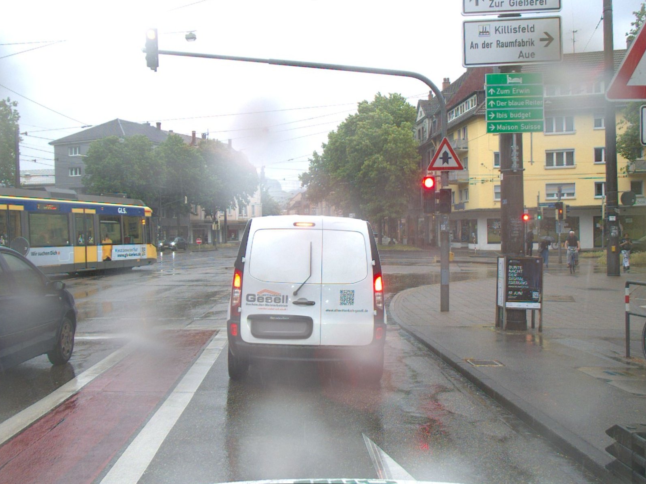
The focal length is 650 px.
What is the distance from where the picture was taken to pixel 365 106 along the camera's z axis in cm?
1200

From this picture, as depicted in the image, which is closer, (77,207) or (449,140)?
(449,140)

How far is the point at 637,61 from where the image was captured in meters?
3.80

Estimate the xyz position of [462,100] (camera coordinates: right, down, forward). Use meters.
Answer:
(2.54, -2.47, 11.92)

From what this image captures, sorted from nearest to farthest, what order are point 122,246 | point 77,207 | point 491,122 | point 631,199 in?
point 491,122, point 77,207, point 122,246, point 631,199

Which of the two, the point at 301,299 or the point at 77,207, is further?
the point at 77,207

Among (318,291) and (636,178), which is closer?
(318,291)

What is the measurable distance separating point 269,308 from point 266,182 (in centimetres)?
127

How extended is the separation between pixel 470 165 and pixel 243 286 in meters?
6.40

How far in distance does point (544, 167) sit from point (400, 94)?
2843 mm

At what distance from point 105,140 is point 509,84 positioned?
240 feet

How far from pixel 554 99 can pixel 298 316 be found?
711cm

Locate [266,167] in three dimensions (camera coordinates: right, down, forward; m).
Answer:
(-0.60, -0.76, 6.90)

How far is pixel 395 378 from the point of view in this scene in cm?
680

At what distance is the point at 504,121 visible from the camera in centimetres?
1156

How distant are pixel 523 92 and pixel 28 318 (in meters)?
8.77

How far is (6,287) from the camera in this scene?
5.63m

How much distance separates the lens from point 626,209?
54.8 m

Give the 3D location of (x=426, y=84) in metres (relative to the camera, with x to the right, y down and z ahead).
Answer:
(1.90, -2.74, 11.94)

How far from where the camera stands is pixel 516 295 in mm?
11646

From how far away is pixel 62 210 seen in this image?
25.3 metres

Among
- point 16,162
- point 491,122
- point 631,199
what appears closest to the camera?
point 491,122

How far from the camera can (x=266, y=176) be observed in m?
6.85
